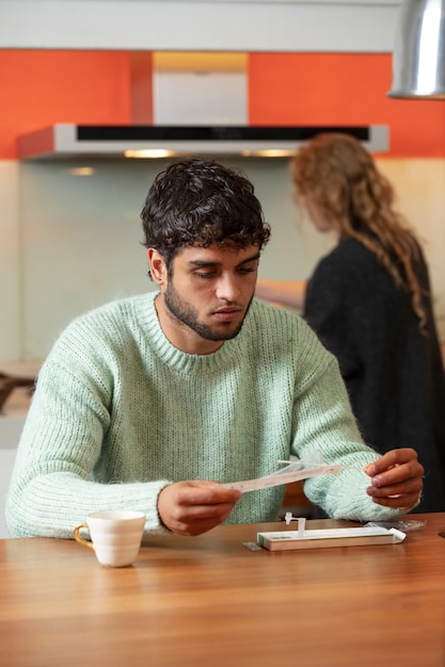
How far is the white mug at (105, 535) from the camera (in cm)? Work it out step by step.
Opposite edges: (73, 534), (143, 534)
True size ~ 8.6 cm
Apparent size = 143 - 73 = 70 px
Focal length ~ 1750 px
Distance = focal length * true size / apparent size = 1750 * 8.6 / 70 = 215.0 cm
